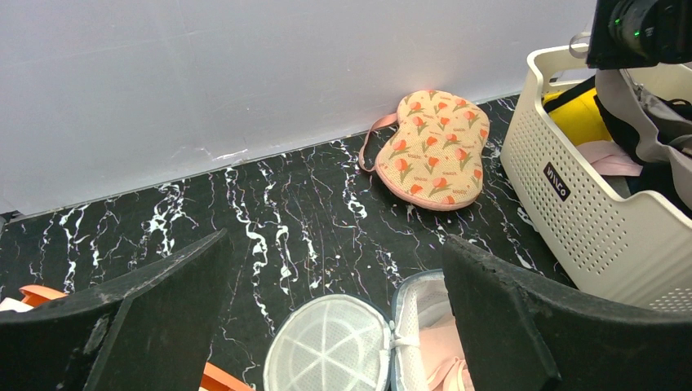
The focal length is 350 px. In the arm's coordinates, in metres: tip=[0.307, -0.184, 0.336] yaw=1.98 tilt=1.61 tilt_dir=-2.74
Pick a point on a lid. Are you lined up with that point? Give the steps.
Lid: pixel (330, 346)
Spot straight below the gripper: below the image
Gap right in the image ≈ -0.012 m
Gap up in the image ≈ 0.055 m
Image right, in the arm's axes = (cos(yaw), sin(yaw)) = (cos(1.98), sin(1.98)) = (-0.398, 0.917)
Image up, in the arm's axes = (-sin(yaw), cos(yaw)) = (-0.917, -0.398)
Move = gap right · image right + gap up · image up = -0.012 · (-0.398, 0.917) + 0.055 · (-0.917, -0.398) = (-0.046, -0.033) m
Target = tip + move = (0.307, -0.184) + (-0.046, -0.033) = (0.261, -0.217) m
Distance to move = √((-0.046)² + (-0.033)²) = 0.057 m
Lined up (within 0.02 m)? 0.057 ≥ 0.02, so no
